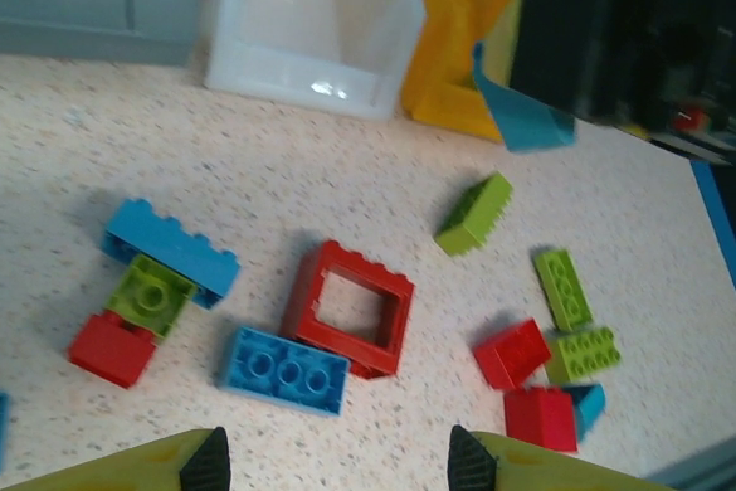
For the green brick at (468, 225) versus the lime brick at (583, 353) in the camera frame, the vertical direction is up.
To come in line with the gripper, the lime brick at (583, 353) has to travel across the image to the left.
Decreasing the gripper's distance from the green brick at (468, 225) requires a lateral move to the right.
